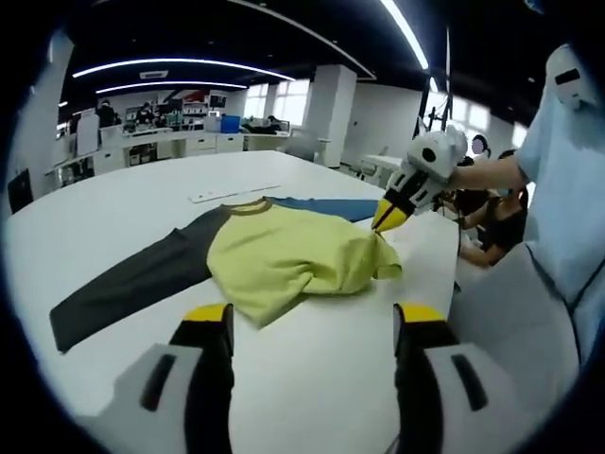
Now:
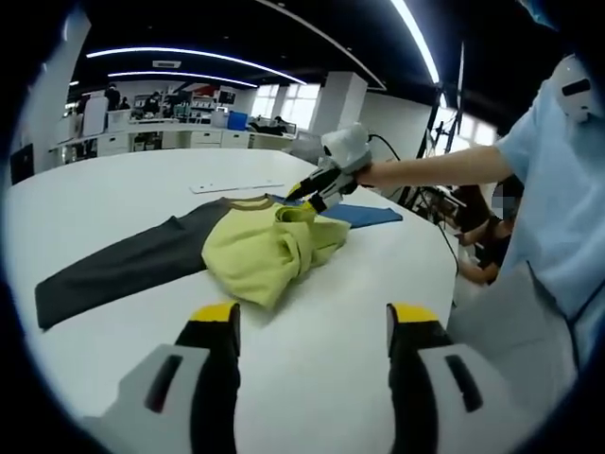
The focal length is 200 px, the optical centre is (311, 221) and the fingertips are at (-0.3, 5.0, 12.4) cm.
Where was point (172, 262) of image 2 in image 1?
[179, 273]
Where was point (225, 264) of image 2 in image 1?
[229, 270]
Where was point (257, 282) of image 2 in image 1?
[262, 287]
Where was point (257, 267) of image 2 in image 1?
[261, 271]
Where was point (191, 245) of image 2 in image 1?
[195, 255]
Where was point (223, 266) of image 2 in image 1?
[228, 272]
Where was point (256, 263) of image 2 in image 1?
[260, 268]
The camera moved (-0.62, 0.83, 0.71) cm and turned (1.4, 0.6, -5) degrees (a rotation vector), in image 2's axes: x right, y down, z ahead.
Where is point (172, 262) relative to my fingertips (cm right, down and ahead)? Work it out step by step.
Same point in image 1: (179, 273)
Lens distortion: too large to triangulate
Depth by eye: about 22.3 cm
Right of the camera: about -19.2 cm
Down from the camera: about 5.7 cm
Offset = (right, down, depth) - fingertips = (-19.2, 5.7, 22.3) - (-0.3, 5.0, 12.4) = (-18.9, 0.7, 9.9) cm
Would the fingertips close on that exact spot? no
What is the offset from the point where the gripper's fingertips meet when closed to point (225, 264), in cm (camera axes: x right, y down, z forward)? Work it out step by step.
Same point in image 1: (229, 270)
Lens distortion: small
With the camera's turn undone = (229, 270) rotated by (-1.4, -0.6, 5) degrees = (222, 268)
Parallax in y = 268 - 264 = 4 px, too small to triangulate
Depth by eye: about 24.6 cm
Right of the camera: about -11.5 cm
Down from the camera: about 5.8 cm
Offset = (right, down, depth) - fingertips = (-11.5, 5.8, 24.6) - (-0.3, 5.0, 12.4) = (-11.2, 0.8, 12.2) cm
Would the fingertips close on that exact spot? no
